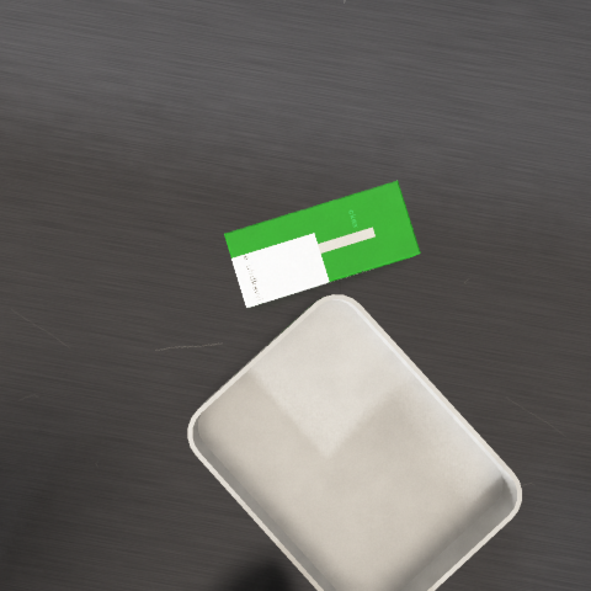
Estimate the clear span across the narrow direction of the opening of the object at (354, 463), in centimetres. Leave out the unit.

11

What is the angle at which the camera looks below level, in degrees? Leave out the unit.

88

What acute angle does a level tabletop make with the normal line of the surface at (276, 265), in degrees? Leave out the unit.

90

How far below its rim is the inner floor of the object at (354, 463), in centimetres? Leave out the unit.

2

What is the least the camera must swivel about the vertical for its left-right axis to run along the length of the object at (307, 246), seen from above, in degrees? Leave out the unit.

17

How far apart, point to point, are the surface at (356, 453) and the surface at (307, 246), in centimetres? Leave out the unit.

12

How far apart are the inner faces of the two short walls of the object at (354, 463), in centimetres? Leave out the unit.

15

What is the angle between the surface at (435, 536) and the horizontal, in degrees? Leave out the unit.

0

